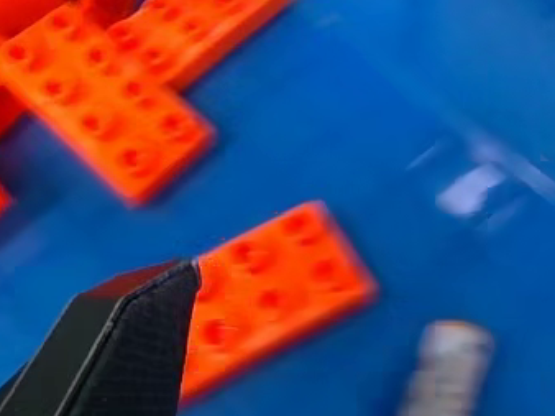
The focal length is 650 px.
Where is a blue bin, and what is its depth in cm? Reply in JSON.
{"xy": [398, 104], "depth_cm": 19.4}
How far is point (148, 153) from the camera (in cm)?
18.1
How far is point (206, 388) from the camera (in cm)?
15.2
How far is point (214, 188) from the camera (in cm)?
18.4
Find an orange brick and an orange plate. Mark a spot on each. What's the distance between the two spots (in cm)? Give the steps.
Orange brick: pixel (189, 25), depth ≈ 20.9 cm
Orange plate: pixel (127, 125), depth ≈ 18.6 cm
Difference across the image ≈ 3.9 cm
Depth difference = 20.9 - 18.6 = 2.3 cm
Total distance = √(difference across the image² + depth difference²) = √(3.9² + 2.3²) = 4.5 cm
